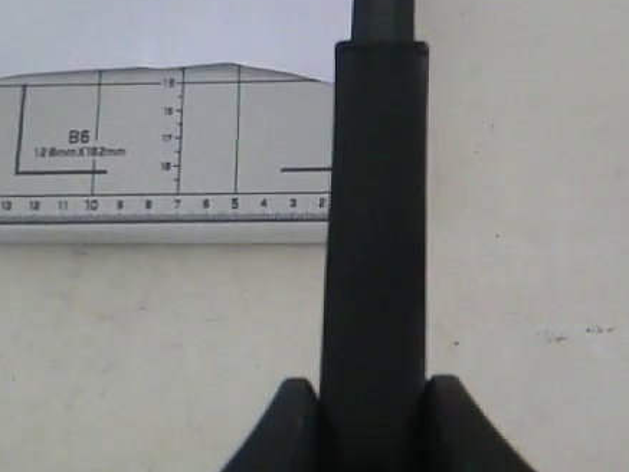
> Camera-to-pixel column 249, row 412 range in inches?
It's 10.6 inches away.
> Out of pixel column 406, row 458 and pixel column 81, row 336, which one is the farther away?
The farther one is pixel column 81, row 336.
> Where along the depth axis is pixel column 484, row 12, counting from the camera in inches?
About 11.1 inches from the camera.
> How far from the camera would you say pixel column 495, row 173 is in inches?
Depth: 10.7 inches.
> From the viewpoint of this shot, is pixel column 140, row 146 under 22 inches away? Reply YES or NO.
YES
